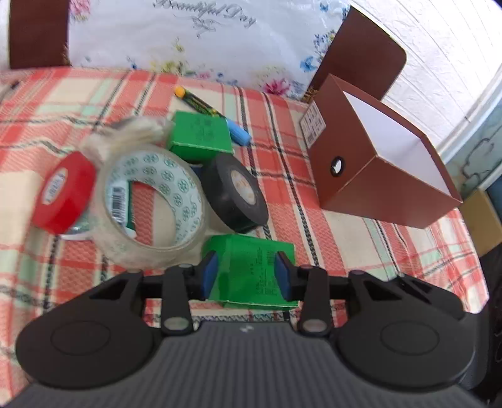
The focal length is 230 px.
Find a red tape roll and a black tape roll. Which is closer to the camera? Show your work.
Red tape roll: at (63, 197), depth ≈ 13.0 cm
Black tape roll: at (232, 191), depth ≈ 18.6 cm
Compare the depths: 13.0 < 18.6
Closer: red tape roll
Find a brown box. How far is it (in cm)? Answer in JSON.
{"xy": [375, 166], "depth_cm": 21.0}
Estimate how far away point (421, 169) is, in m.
0.380
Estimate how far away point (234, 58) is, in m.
0.355
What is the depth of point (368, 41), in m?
0.338
